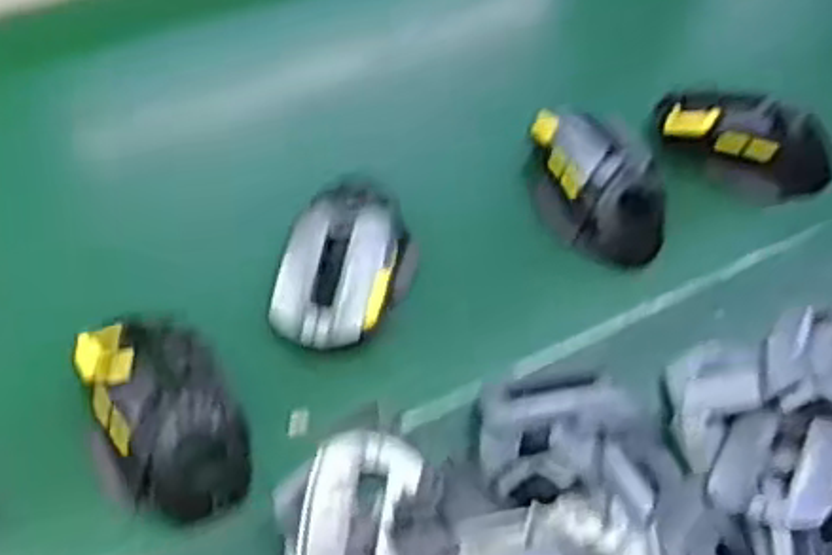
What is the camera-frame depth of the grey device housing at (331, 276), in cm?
59.4
